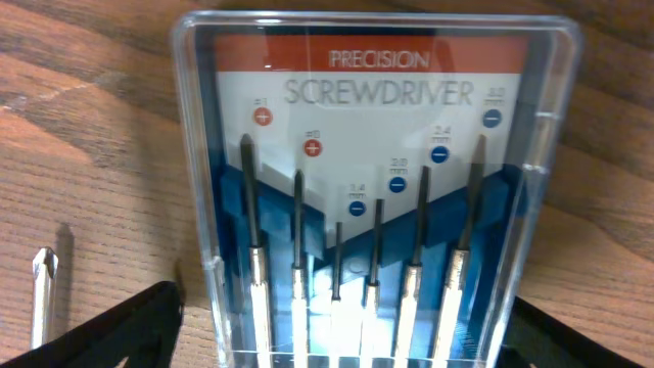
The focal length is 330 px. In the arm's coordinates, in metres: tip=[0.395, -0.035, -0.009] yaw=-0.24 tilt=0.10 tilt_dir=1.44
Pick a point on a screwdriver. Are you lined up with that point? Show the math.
Screwdriver: at (414, 269)
Going straight down, the gripper lands at: (326, 302)
Error right in the image ≈ 0.021 m
Error up in the image ≈ 0.018 m
Image right, in the arm's axes = (cos(yaw), sin(yaw)) = (cos(-0.24), sin(-0.24)) = (0.971, -0.238)
Image up, in the arm's axes = (-sin(yaw), cos(yaw)) = (0.238, 0.971)
Move = error right * image right + error up * image up = 0.021 * (0.971, -0.238) + 0.018 * (0.238, 0.971) = (0.025, 0.012) m
Target = tip + move = (0.395, -0.035) + (0.025, 0.012) = (0.420, -0.023) m
Length of the move = sqrt(0.025^2 + 0.012^2) = 0.028 m
Lined up (within 0.02 m)? 0.028 >= 0.02, so no
